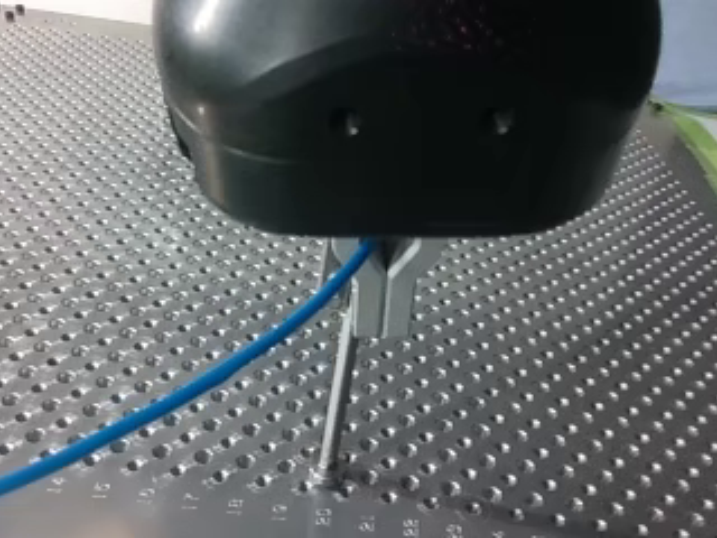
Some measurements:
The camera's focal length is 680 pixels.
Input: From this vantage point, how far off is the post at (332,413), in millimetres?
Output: 298 millimetres.
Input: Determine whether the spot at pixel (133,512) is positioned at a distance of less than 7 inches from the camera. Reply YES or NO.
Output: NO.
